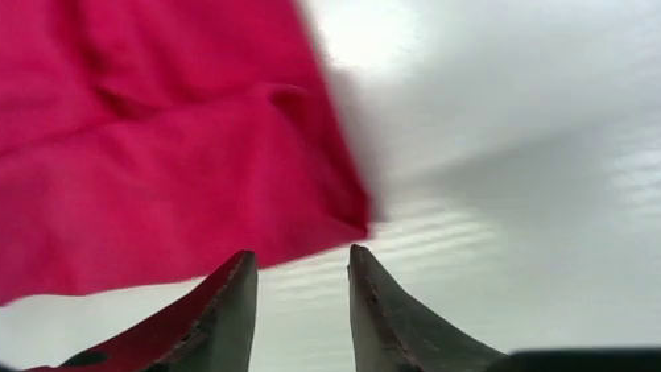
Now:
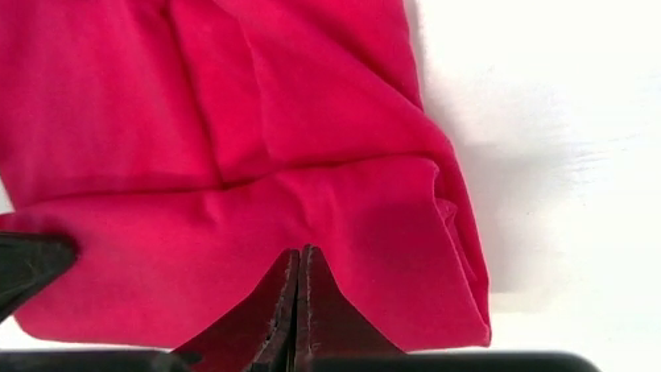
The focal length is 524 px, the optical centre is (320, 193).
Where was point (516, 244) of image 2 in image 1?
[386, 132]
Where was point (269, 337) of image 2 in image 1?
on the gripper
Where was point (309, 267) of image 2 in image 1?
on the gripper
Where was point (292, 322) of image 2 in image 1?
on the gripper
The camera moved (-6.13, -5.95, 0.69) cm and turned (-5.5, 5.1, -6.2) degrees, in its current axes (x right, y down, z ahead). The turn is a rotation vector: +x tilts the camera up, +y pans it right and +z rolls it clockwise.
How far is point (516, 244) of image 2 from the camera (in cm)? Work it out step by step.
Same point in image 1: (386, 132)
Lens distortion: small
With the camera's turn undone = (386, 132) rotated by (5.5, -5.1, 6.2) degrees = (349, 86)
Shift in x = 349 - 516 = -167 px
Pixels from centre = 349 - 320 = 29 px
Depth = (focal length × move right - pixels from centre × move ahead) / shift = (524 × (-6.13) - 29 × 0.69) / (-167) = (-3212.12 - 20.01) / (-167) = -3232.13 / (-167) = 19.4 cm
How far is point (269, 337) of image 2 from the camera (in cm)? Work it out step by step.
Same point in image 1: it moves with the camera, so can't triangulate
Depth by eye ≈ 8.6 cm
